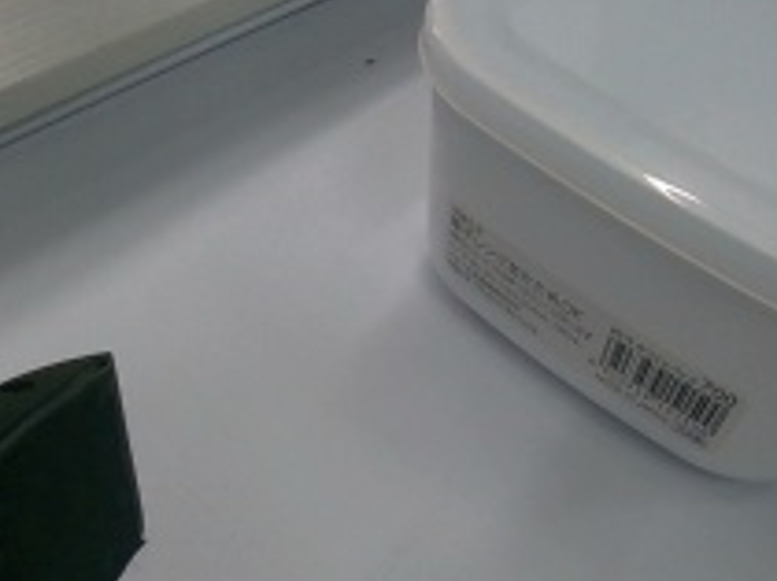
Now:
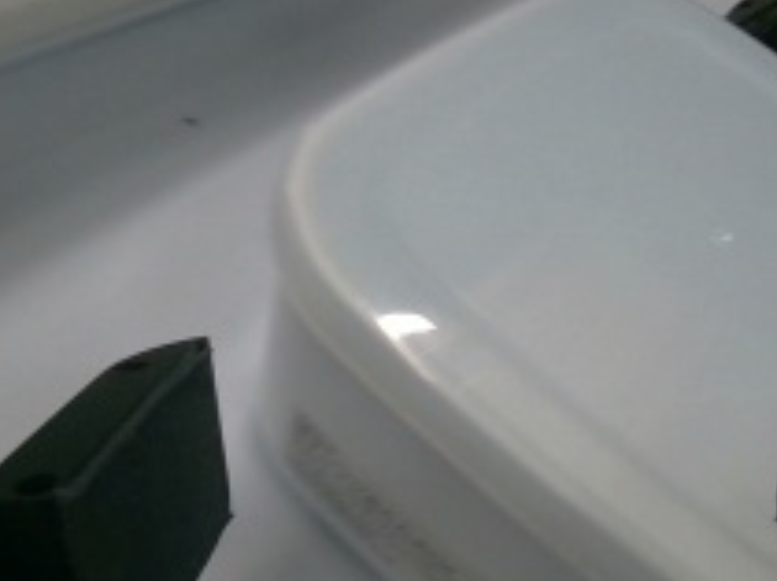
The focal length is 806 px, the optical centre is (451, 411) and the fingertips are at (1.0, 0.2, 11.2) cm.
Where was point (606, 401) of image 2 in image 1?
[696, 133]
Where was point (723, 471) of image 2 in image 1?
out of view
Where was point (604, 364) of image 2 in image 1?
[694, 111]
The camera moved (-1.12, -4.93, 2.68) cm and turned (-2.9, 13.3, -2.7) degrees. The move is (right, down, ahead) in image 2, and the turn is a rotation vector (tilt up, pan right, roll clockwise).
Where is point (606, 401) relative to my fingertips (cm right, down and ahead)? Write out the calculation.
Same point in image 1: (696, 133)
Lens distortion: small
With the camera's turn undone = (696, 133) rotated by (2.9, -13.3, 2.7) degrees = (518, 107)
Parallax in y = 107 - 401 = -294 px
Pixels from centre = 107 - 411 = -304 px
Depth = (focal length * move down - pixels from centre * move ahead) / parallax = (806 * (-4.93) - (-304) * 2.68) / (-294) = (-3973.58 - (-814.72)) / (-294) = -3158.86 / (-294) = 10.7 cm
Right of the camera = (x - centre x) * depth / focal length = (606 - 451) * 10.7 / 806 = 2.1 cm
Down from the camera = (y - centre y) * depth / focal length = (401 - 411) * 10.7 / 806 = -0.1 cm
Offset = (right, down, depth) - fingertips = (2.1, -0.1, 10.7) - (1.0, 0.2, 11.2) = (1.1, -0.3, -0.5) cm
If I closed now, would that point be between the fingertips? yes
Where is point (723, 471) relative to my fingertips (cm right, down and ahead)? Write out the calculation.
Same point in image 1: out of view, so can't triangulate
Depth by eye: about 9.8 cm
Right of the camera = (x - centre x) * depth / focal length = (723 - 451) * 9.8 / 806 = 3.3 cm
Down from the camera = (y - centre y) * depth / focal length = (471 - 411) * 9.8 / 806 = 0.7 cm
Offset = (right, down, depth) - fingertips = (3.3, 0.7, 9.8) - (1.0, 0.2, 11.2) = (2.3, 0.5, -1.4) cm
If I closed now, would that point be between the fingertips? maybe
